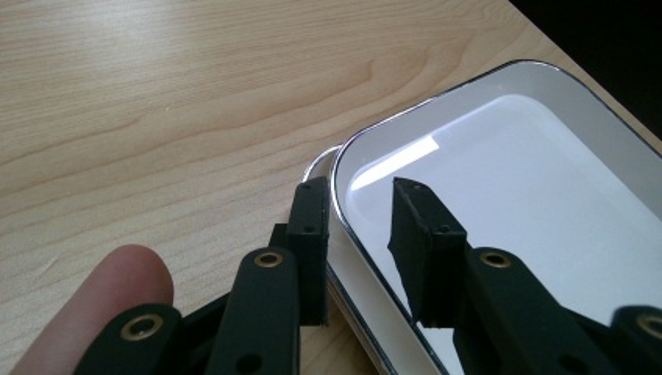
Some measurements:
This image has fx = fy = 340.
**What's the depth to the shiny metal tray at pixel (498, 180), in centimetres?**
roughly 16.7 cm

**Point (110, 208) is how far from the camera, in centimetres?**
roughly 12.2 cm

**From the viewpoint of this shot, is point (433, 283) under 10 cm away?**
yes

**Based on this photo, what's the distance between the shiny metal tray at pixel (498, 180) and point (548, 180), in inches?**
roughly 1.2 in

